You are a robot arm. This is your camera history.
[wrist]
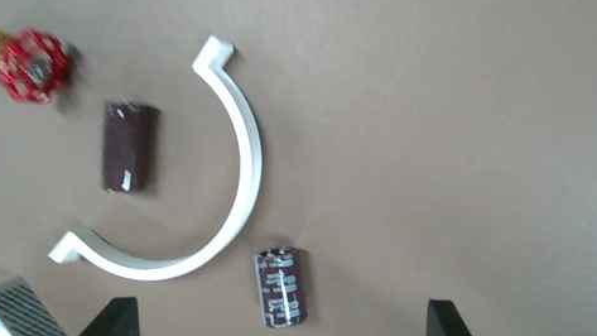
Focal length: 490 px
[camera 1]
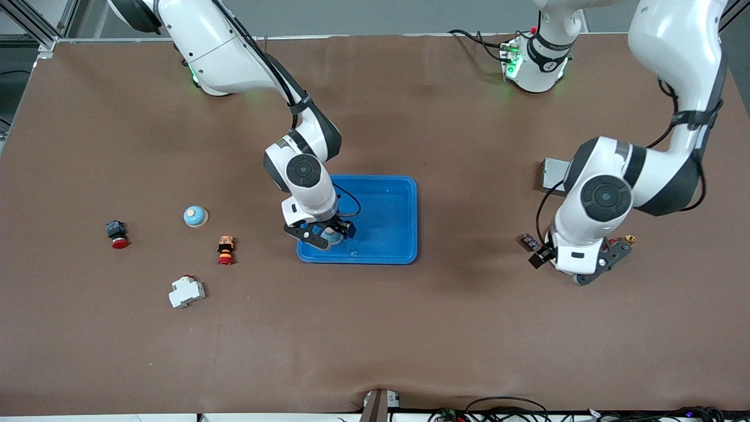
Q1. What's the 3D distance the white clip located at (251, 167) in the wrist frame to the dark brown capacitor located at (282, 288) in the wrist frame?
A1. 80 millimeters

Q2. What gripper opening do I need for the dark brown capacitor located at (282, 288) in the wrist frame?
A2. 28 millimeters

